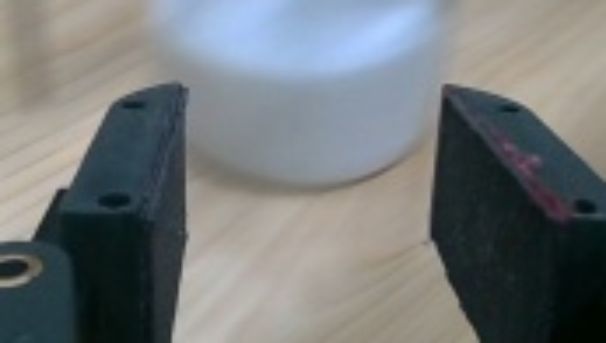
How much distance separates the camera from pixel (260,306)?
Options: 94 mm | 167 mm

167 mm

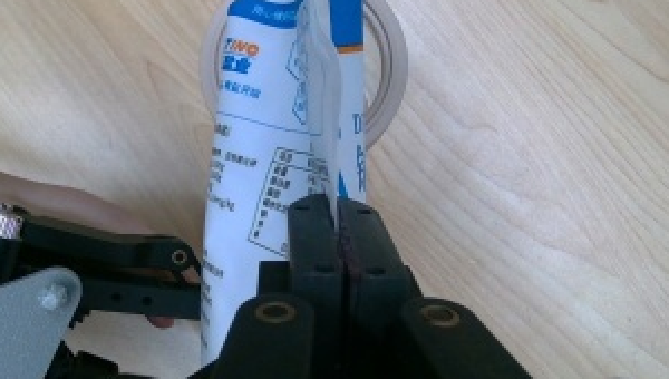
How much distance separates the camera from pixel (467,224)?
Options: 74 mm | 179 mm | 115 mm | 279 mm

279 mm

